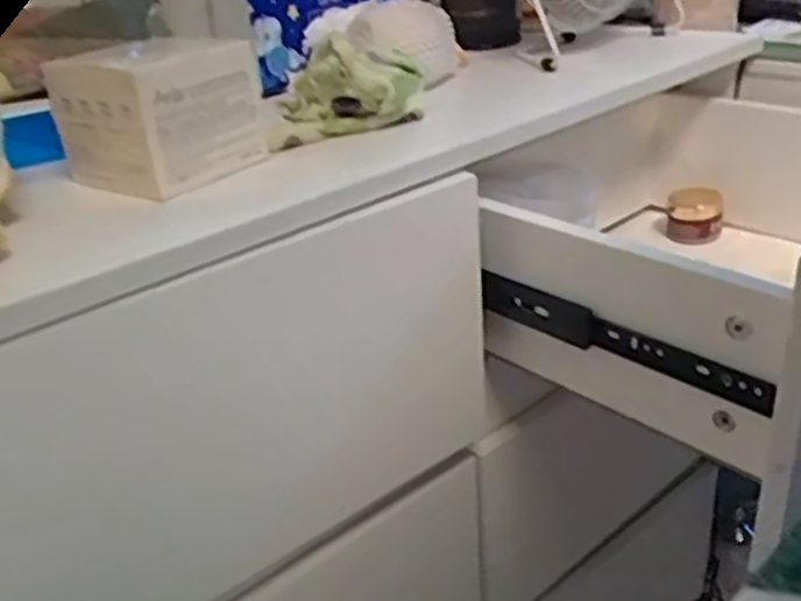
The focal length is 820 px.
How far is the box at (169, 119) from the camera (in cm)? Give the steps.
Endpoints: (52, 117), (262, 117)
Real size ≈ 13.3 cm
Apparent size = 262 - 52 = 210 px
Depth = focal length * real size / apparent size = 820 * 13.3 / 210 = 51.9 cm
